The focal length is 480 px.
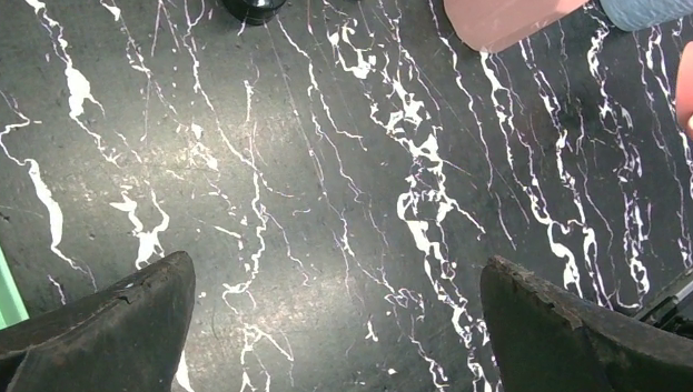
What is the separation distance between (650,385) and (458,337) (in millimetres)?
333

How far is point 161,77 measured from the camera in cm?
29.3

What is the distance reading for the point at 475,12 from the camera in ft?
1.270

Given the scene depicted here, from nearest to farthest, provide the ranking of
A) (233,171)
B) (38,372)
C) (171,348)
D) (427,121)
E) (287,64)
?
1. (38,372)
2. (171,348)
3. (233,171)
4. (287,64)
5. (427,121)

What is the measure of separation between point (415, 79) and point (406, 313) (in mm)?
184

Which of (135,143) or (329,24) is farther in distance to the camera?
(329,24)

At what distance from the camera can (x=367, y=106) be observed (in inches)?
14.26

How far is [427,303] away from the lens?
0.373 meters

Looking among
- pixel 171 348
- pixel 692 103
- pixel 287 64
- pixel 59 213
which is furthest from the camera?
pixel 692 103

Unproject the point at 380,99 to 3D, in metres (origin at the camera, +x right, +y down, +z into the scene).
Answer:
(0.027, -0.074, 0.369)

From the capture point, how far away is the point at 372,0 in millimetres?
373

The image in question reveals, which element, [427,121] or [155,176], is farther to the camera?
[427,121]

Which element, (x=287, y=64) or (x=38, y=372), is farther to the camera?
(x=287, y=64)

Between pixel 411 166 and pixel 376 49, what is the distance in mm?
93

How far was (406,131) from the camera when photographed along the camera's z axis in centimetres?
37.7

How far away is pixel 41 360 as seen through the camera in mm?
73

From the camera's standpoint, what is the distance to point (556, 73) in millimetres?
471

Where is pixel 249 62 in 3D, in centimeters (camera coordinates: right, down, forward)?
(-6.4, -8.8, 32.1)

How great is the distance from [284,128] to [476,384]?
0.842 ft

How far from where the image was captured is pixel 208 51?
12.12 inches

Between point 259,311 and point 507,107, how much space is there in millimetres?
283

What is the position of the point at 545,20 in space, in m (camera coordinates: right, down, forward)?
(0.152, -0.134, 0.367)

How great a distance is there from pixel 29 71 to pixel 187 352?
181 millimetres
